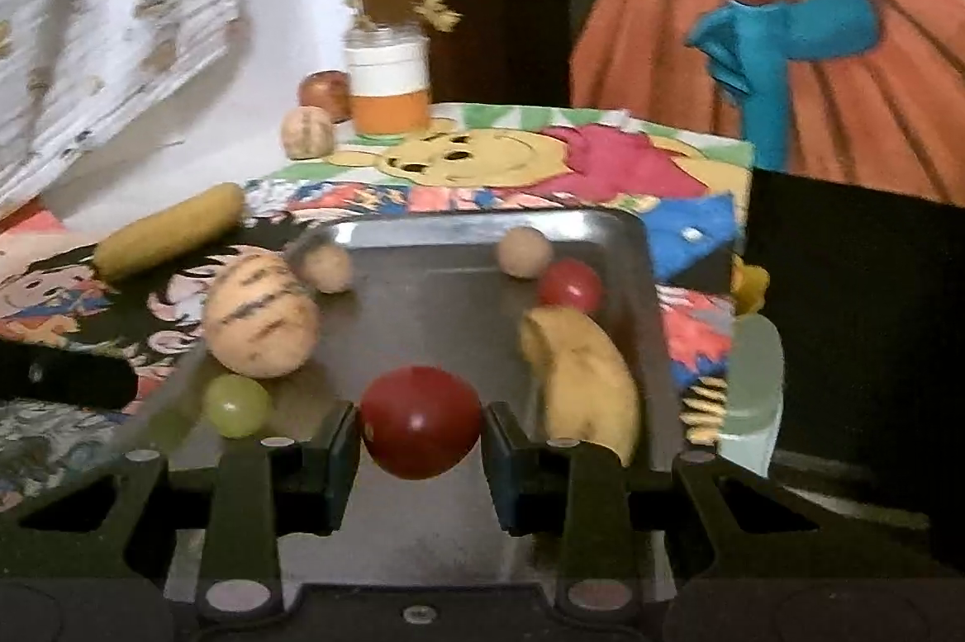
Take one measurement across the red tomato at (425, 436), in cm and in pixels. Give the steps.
Physical size ≈ 2.6 cm
Endpoints: (411, 365), (433, 477)
Size in the image = √((433 - 411)² + (477 - 365)²) = 114 px
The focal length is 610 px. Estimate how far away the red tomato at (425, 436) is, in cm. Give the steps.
Distance from the camera = focal length × physical size / size in the image = 610 × 2.6 / 114 = 13.9 cm
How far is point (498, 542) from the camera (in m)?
0.172
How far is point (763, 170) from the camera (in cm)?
72.6
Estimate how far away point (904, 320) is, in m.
0.686
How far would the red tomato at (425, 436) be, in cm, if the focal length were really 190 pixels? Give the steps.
Distance from the camera = focal length × physical size / size in the image = 190 × 2.6 / 114 = 4.3 cm
